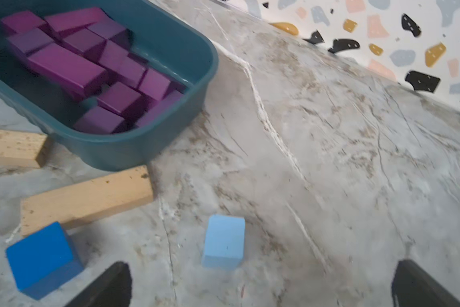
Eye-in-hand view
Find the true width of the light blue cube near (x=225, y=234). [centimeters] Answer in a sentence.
A grasp on the light blue cube near (x=225, y=234) requires a jaw opening of about 2.9 cm.

